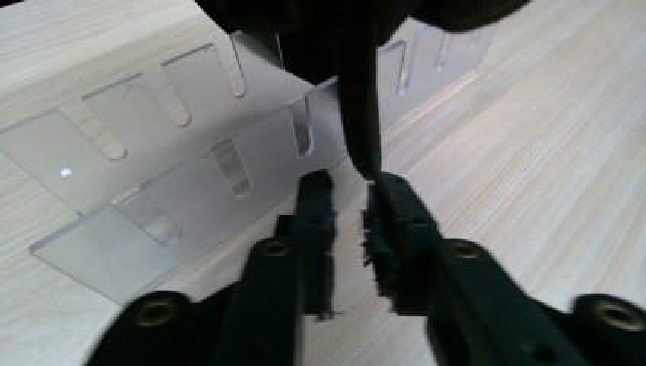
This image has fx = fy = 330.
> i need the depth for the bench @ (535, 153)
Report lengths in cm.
21.9 centimeters
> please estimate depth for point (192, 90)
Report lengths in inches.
7.1 inches
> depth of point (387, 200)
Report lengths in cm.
9.4 centimeters
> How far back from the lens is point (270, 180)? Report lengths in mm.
172 millimeters
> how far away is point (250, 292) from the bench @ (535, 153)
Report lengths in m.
0.226 meters
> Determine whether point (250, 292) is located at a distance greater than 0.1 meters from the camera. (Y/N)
N
